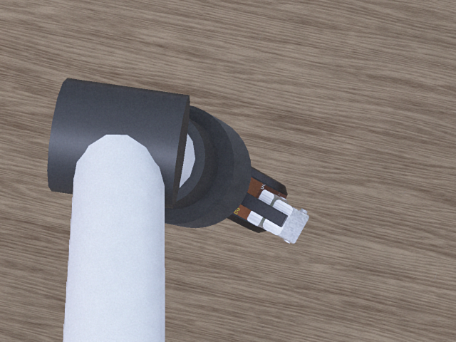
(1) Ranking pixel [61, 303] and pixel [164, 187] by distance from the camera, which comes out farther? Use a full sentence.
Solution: Depth comparison of pixel [61, 303] and pixel [164, 187]: the farther is pixel [61, 303].
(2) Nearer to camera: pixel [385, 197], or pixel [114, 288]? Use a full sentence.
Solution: Between pixel [385, 197] and pixel [114, 288], the one closer to the camera is pixel [114, 288].
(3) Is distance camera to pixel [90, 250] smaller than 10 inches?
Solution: nope
